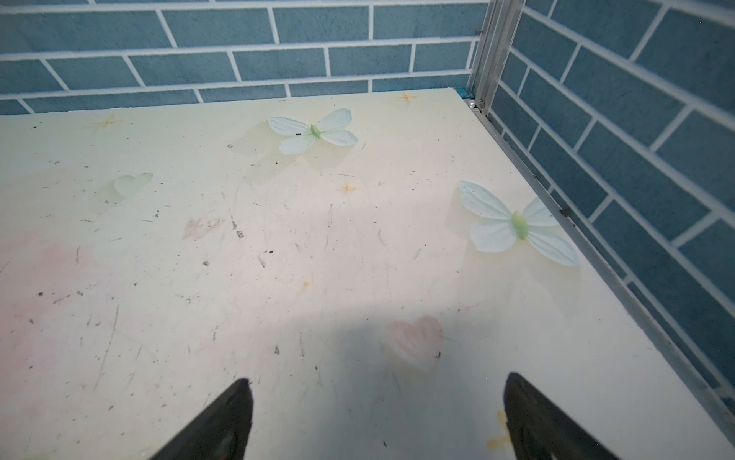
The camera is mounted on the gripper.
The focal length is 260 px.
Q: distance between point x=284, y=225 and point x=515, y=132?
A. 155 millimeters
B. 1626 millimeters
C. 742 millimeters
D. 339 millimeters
D.
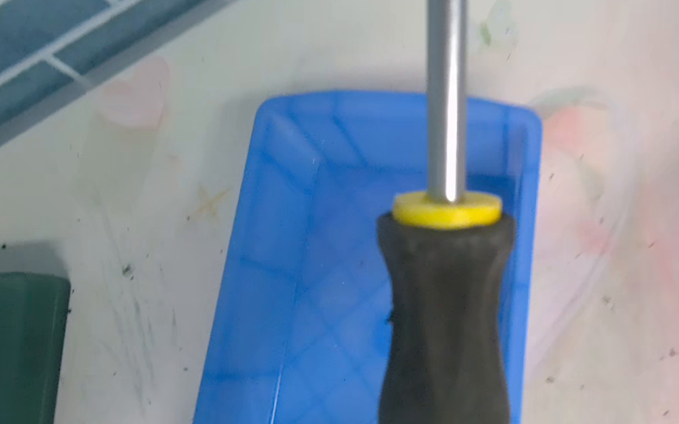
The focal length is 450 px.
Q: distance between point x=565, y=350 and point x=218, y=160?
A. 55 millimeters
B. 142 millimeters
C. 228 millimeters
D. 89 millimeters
C.
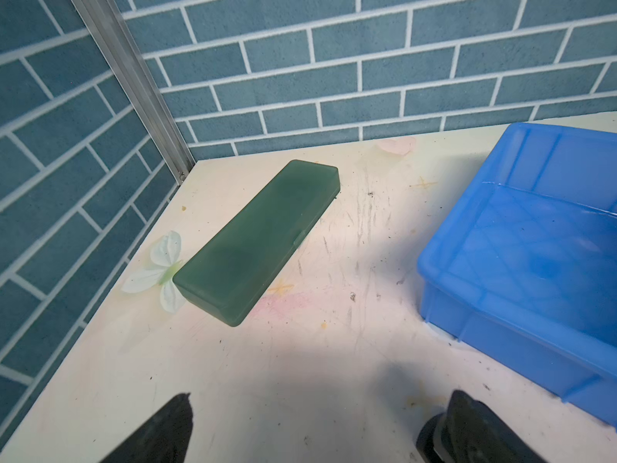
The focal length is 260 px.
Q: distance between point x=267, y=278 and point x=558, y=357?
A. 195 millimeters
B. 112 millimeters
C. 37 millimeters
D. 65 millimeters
A.
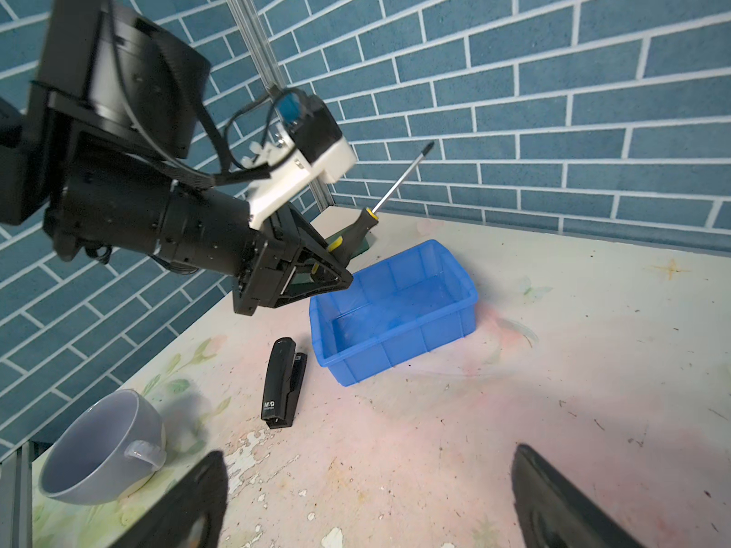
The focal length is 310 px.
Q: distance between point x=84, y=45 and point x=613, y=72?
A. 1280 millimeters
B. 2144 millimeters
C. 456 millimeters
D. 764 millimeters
C.
